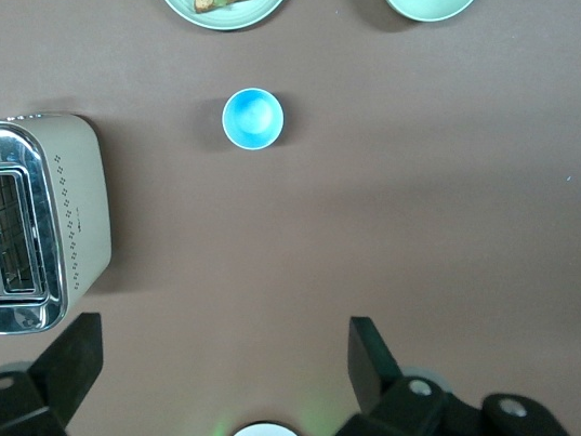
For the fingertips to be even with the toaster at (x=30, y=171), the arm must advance 288mm.
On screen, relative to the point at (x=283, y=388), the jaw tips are higher.
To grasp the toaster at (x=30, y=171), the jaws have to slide left.
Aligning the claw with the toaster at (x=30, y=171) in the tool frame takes 228mm left and 47mm up.
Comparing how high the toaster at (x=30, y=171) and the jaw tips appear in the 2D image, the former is higher.
